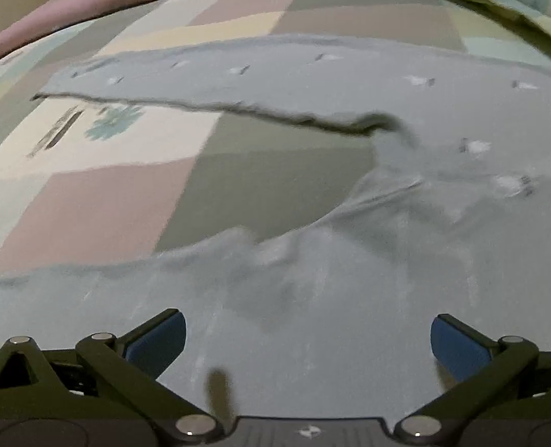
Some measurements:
Point x=15, y=128 sits 455 mm from the camera.
Point x=138, y=375 sits 72 mm from the camera.
Point x=100, y=53 sits 588 mm from the camera.
